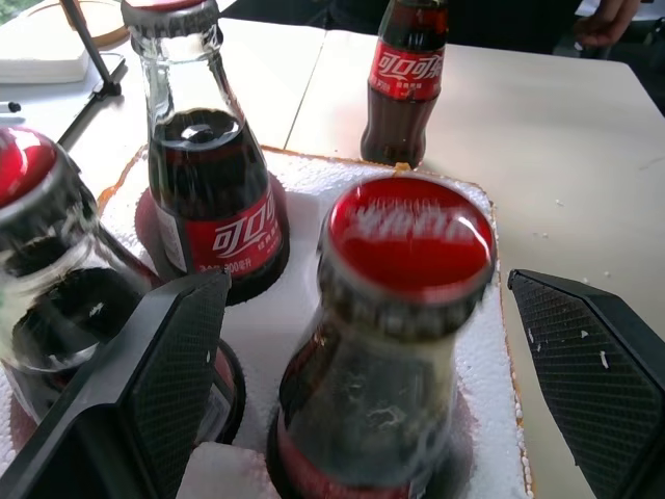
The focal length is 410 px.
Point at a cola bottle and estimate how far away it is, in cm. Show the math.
Location: (405, 75)
Edge pixels: (368, 76), (440, 85)
Size in pixels = sqrt((440 - 368)^2 + (85 - 76)^2) = 73 px
Actual size ≈ 5.2 cm
Depth = focal length * actual size / size in pixels = 410 * 5.2 / 73 = 29.2 cm
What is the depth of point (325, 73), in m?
0.452
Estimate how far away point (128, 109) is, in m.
0.384
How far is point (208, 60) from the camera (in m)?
0.137
